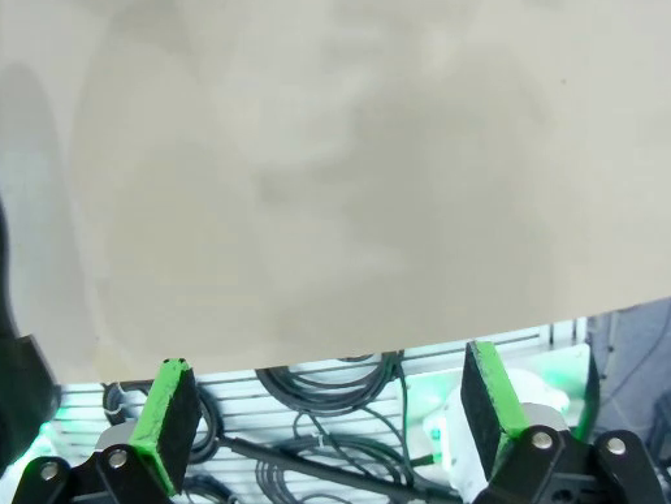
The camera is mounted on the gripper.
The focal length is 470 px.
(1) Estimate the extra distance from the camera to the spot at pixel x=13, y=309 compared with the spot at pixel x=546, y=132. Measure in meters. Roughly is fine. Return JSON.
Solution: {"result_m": 0.11}
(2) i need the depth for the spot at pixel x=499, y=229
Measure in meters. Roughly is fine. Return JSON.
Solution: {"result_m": 0.31}
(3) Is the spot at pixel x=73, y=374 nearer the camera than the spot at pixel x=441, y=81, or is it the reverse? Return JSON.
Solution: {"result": "spot at pixel x=441, y=81"}
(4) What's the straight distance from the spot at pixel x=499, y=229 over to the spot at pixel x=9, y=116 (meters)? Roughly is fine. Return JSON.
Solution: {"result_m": 0.39}
